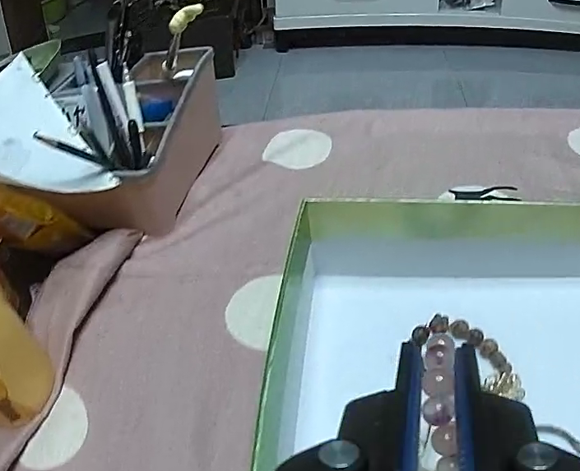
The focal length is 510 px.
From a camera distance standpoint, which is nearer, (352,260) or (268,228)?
(352,260)

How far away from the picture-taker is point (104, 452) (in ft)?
0.95

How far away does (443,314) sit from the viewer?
335mm

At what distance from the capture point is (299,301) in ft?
1.03

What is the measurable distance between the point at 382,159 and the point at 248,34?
1.60 metres

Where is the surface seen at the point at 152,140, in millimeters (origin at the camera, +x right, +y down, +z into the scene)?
(-125, -82, 435)

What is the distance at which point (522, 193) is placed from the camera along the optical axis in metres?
0.43

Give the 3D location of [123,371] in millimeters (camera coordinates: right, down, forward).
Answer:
(-122, 93, 337)

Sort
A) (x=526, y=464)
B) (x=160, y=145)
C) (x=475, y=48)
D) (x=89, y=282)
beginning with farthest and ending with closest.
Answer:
(x=475, y=48) → (x=160, y=145) → (x=89, y=282) → (x=526, y=464)

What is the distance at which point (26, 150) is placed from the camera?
0.35 metres

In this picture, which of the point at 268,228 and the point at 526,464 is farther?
the point at 268,228

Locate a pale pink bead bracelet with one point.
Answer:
[442,408]

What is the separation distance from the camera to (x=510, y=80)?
5.100 feet

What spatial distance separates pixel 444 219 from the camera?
12.67 inches

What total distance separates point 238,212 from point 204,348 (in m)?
0.14

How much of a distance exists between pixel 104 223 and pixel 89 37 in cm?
241.6

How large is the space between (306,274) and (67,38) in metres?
2.73

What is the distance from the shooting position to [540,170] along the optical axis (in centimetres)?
44.9
